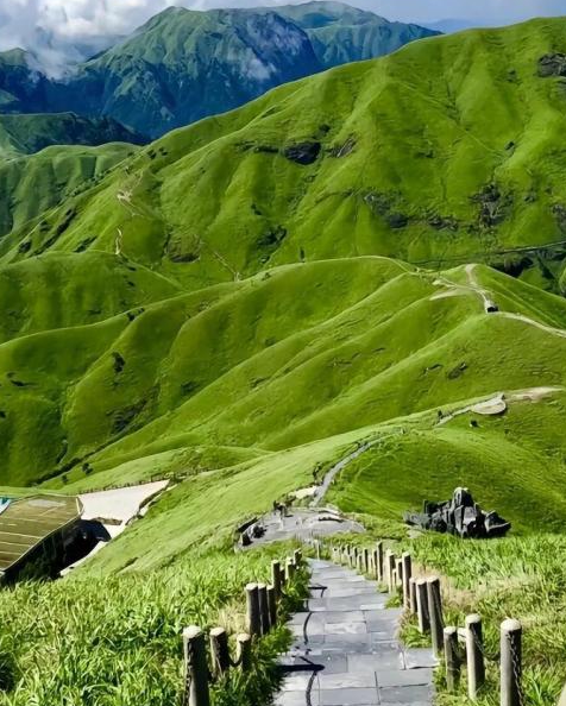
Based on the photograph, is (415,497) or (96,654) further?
(415,497)

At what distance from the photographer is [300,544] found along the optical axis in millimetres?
35998

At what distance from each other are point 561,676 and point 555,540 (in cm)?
1806

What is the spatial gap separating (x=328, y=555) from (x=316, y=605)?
12480 millimetres

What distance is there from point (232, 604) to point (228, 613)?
95 centimetres

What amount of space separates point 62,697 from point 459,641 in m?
6.18

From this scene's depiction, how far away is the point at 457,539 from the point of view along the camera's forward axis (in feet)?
115

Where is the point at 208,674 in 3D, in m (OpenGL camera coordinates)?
(-0.91, -4.09, -11.98)

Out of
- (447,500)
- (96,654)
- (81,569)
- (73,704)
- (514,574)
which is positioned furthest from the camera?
(81,569)

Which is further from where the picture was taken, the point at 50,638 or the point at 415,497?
the point at 415,497

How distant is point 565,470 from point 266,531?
3571 cm

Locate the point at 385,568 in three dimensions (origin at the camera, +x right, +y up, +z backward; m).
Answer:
(2.78, -5.82, -24.92)

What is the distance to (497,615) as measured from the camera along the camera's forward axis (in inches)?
640

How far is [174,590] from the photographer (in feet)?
64.3

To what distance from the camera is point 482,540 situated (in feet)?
112

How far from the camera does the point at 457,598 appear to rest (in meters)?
18.7

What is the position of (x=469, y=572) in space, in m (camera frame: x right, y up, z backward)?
(4.47, -5.29, -22.17)

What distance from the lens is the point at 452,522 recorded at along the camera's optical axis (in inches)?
1795

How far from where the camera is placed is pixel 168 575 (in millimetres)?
25084

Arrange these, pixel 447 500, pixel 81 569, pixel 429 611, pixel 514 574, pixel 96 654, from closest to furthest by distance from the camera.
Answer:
pixel 96 654
pixel 429 611
pixel 514 574
pixel 447 500
pixel 81 569

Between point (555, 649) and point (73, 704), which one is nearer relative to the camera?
point (73, 704)

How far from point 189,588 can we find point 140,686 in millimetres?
7910

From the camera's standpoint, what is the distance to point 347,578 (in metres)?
28.9
